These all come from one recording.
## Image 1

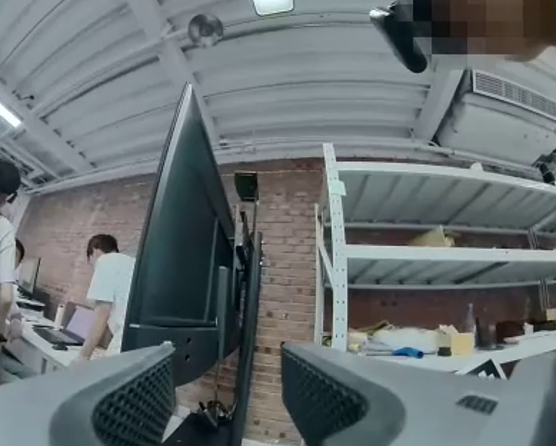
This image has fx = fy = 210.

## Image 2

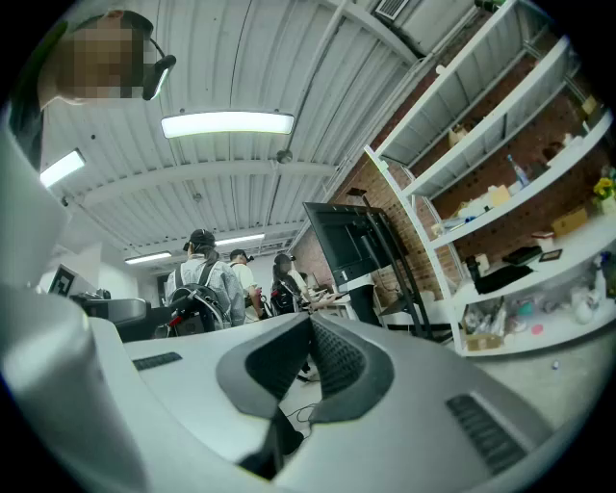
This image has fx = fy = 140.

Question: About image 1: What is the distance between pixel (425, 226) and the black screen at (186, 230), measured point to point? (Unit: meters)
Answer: about 1.66 meters

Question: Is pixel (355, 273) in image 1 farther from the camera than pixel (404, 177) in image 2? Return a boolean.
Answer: false

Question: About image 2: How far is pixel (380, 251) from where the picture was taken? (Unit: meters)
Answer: about 1.21 meters

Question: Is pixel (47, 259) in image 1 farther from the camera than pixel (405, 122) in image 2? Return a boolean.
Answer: true

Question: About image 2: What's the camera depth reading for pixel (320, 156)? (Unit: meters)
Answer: about 2.18 meters

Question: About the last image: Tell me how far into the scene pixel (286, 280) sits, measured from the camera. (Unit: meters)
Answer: about 1.52 meters

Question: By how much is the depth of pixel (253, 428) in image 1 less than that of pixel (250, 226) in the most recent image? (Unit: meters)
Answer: 2.47 meters

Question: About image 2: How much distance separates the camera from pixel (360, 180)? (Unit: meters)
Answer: about 2.05 meters

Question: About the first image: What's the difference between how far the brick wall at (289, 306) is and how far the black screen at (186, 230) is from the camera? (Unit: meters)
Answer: about 0.96 meters

